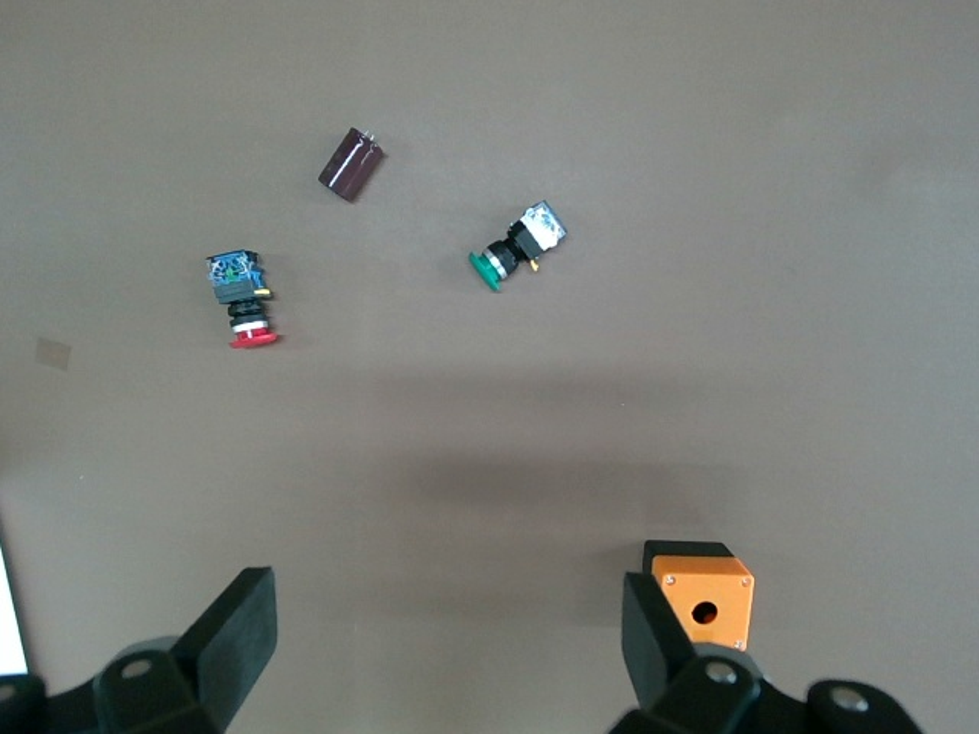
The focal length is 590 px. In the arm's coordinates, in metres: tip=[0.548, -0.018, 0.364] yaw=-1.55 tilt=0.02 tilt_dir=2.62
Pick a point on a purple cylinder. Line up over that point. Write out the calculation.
Purple cylinder: at (358, 153)
Spot straight below the gripper: (480, 383)
Gap right in the image ≈ -0.095 m
Gap up in the image ≈ 0.192 m
Image right, in the arm's axes = (cos(yaw), sin(yaw)) = (cos(-1.55), sin(-1.55)) = (0.021, -1.000)
Image up, in the arm's axes = (-sin(yaw), cos(yaw)) = (1.000, 0.021)
Move = gap right * image right + gap up * image up = -0.095 * (0.021, -1.000) + 0.192 * (1.000, 0.021) = (0.190, 0.099) m
New position = tip + move = (0.548, -0.018) + (0.190, 0.099) = (0.738, 0.081) m
Distance to move = sqrt(0.190^2 + 0.099^2) = 0.214 m
Lined up already (within 0.02 m)? 0.214 >= 0.02, so no
